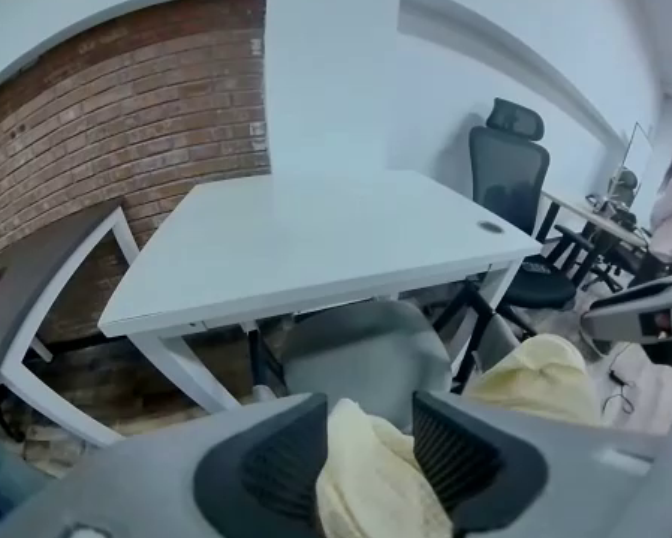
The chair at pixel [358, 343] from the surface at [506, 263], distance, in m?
About 0.421 m.
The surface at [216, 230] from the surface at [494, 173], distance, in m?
About 1.205 m.
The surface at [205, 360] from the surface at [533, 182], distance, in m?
About 1.981 m.
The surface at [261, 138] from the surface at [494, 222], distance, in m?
About 0.867 m.
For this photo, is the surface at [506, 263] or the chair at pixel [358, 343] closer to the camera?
The surface at [506, 263].
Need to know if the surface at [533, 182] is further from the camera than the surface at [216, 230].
Yes.
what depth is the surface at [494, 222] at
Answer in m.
About 0.463 m.
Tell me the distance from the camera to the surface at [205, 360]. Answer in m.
About 1.058 m.
